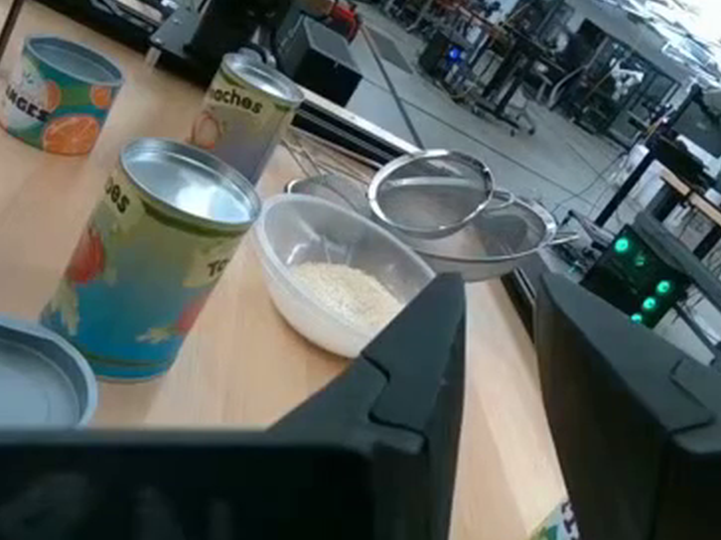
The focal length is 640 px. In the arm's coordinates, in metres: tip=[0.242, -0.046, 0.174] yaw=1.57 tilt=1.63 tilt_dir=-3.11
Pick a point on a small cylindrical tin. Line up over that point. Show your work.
Small cylindrical tin: at (179, 209)
Where the gripper would land: below the image
Offset right in the image ≈ -0.083 m
Offset up in the image ≈ 0.150 m
Image right, in the arm's axes = (cos(yaw), sin(yaw)) = (cos(1.57), sin(1.57)) = (0.001, 1.000)
Image up, in the arm's axes = (-sin(yaw), cos(yaw)) = (-1.000, 0.001)
Move = offset right × image right + offset up × image up = -0.083 × (0.001, 1.000) + 0.150 × (-1.000, 0.001) = (-0.150, -0.083) m
Goal = tip + move = (0.242, -0.046) + (-0.150, -0.083) = (0.092, -0.129) m
Length of the move = √((-0.150)² + (-0.083)²) = 0.171 m
Lined up before moving (within 0.02 m)? 0.171 ≥ 0.02, so no
